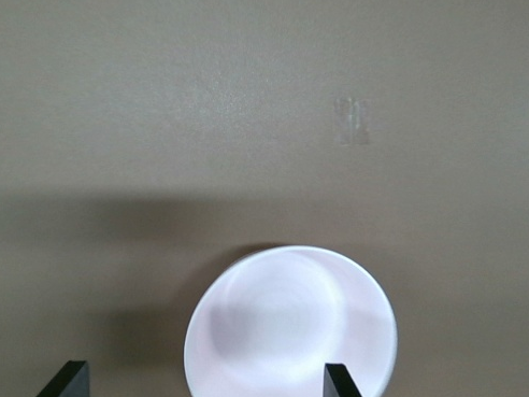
Still short of the white bowl at column 290, row 310 after the jaws advance 17 centimetres straight ahead? Return a boolean.
False
Is the white bowl at column 290, row 310 leftwards compared to the claw? Return a boolean.
False
